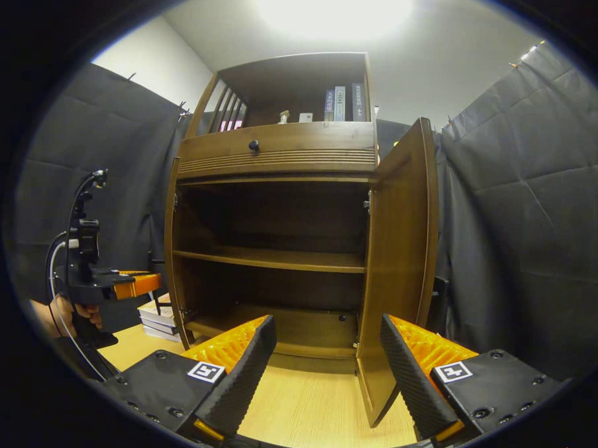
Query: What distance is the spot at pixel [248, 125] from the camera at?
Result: 90.5cm
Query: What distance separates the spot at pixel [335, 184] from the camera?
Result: 46.9cm
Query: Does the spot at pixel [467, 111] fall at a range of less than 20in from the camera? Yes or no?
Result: no
